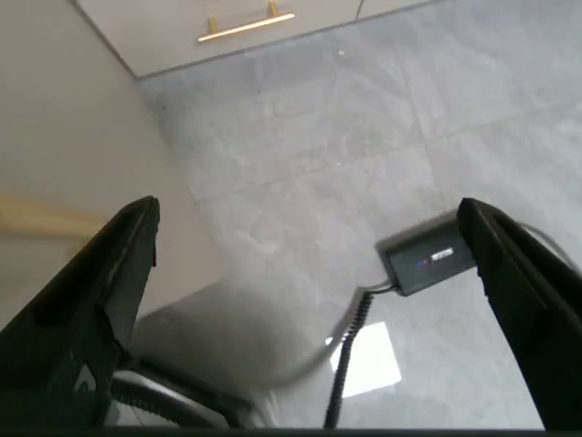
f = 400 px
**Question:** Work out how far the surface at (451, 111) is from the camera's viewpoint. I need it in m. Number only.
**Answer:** 0.816

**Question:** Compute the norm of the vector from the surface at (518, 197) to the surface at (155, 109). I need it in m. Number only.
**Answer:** 0.757

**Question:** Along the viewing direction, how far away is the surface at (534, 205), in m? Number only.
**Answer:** 0.797

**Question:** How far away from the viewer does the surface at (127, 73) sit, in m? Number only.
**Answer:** 0.656

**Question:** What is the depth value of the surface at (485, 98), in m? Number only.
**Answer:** 0.819

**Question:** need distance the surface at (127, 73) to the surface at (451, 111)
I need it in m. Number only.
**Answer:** 0.625

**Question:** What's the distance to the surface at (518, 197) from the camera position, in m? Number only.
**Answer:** 0.799

